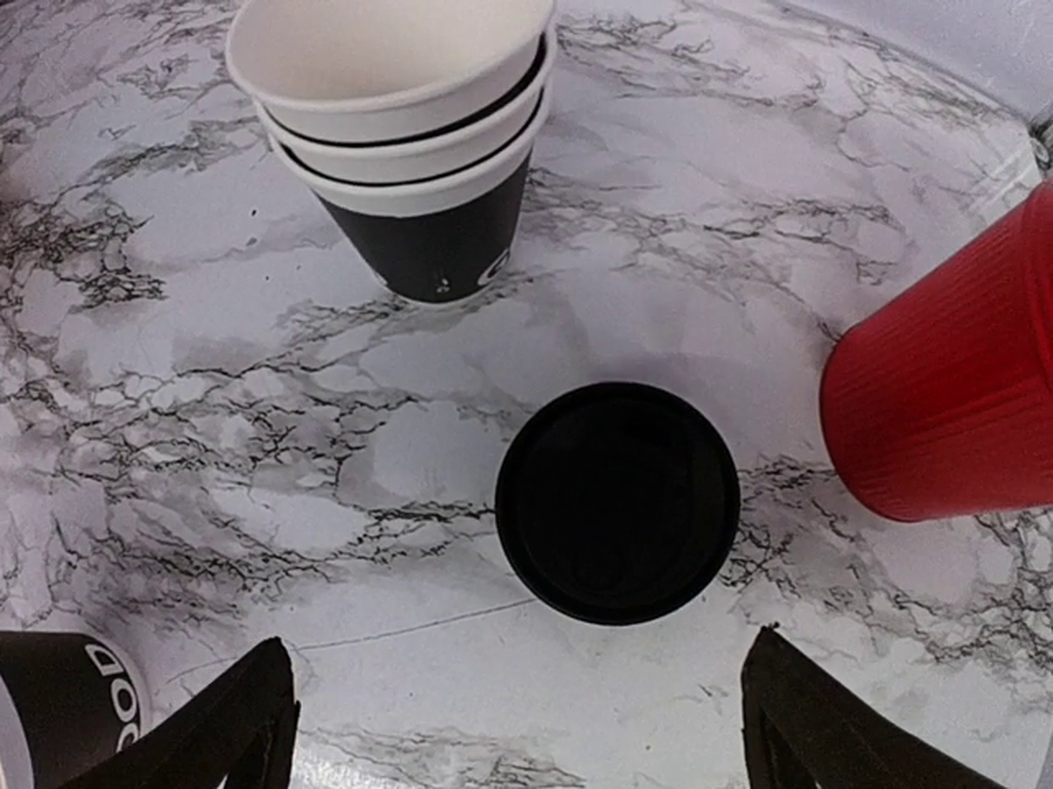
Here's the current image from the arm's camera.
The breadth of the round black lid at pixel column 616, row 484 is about eighty-six millimetres.
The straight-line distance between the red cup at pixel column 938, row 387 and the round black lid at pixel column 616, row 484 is one hundred twenty-one millimetres.
